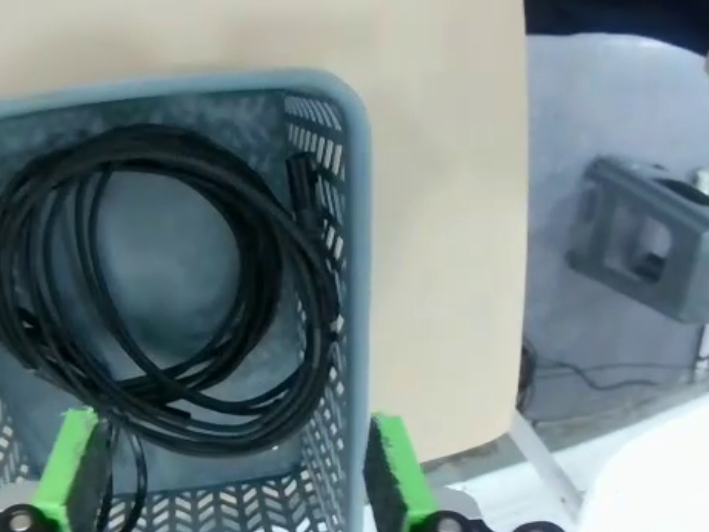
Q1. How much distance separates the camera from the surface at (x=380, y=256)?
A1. I'd estimate 35.3cm.

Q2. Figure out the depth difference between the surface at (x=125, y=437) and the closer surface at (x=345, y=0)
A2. The surface at (x=125, y=437) sits 5.9cm further back.

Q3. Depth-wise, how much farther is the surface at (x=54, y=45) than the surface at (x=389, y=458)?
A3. It's 12.6cm farther away.

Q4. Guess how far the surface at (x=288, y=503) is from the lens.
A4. That's 37.0cm.

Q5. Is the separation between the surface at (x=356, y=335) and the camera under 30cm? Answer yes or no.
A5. Yes

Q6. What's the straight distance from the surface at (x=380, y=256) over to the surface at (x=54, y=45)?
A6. Best guess: 23.1cm.

